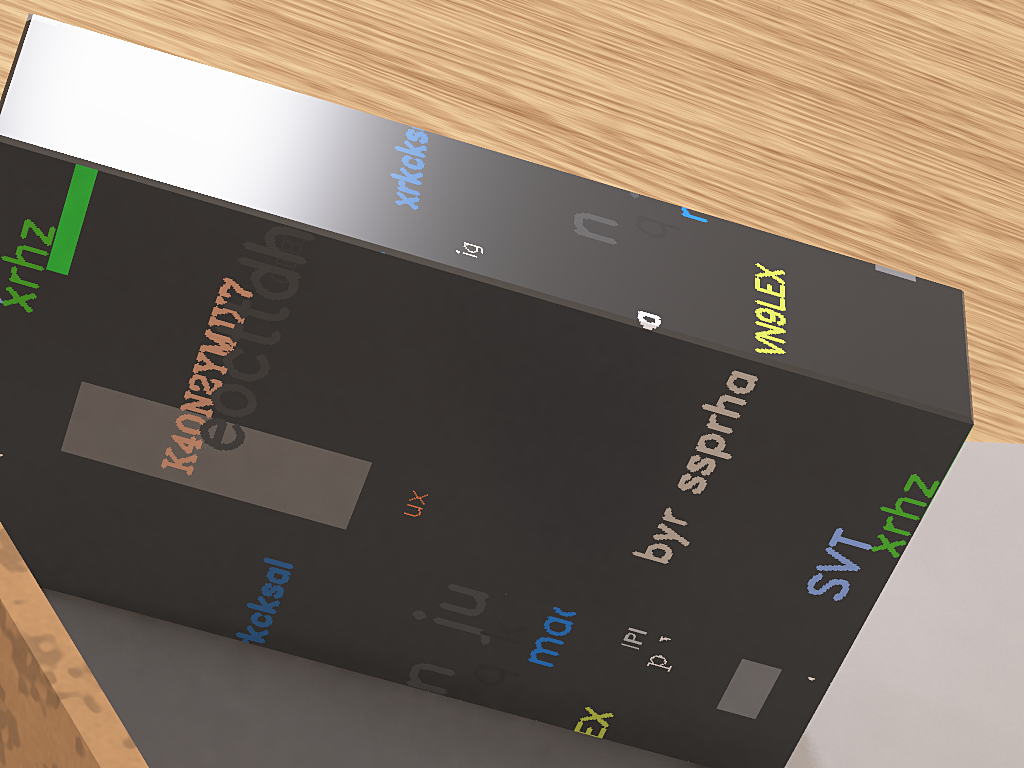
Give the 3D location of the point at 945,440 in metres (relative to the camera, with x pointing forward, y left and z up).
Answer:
(0.550, -0.076, -0.010)

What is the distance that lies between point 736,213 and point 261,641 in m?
1.514

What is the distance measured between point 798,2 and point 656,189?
29.9cm

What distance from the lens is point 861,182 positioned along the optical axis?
2.158m

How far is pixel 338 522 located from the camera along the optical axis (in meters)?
0.571

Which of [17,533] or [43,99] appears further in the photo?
[17,533]

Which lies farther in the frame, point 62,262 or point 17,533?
point 17,533

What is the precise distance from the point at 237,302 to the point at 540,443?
6.0 centimetres

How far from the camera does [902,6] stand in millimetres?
2350

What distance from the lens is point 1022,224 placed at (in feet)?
7.159

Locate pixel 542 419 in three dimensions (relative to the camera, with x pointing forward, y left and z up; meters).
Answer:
(0.553, -0.005, -0.006)

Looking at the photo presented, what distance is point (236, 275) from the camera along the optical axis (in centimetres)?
53.6

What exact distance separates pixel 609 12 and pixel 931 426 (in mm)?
1692

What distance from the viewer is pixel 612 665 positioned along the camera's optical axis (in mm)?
590

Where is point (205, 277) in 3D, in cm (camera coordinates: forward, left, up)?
(53.7, 5.2, 1.8)

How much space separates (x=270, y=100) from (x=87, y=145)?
0.129ft

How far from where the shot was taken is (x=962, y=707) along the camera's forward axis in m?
0.643

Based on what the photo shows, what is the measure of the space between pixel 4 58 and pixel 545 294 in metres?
1.475

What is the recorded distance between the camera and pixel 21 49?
54.1 centimetres

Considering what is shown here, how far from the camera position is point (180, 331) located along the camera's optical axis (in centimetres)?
54.5
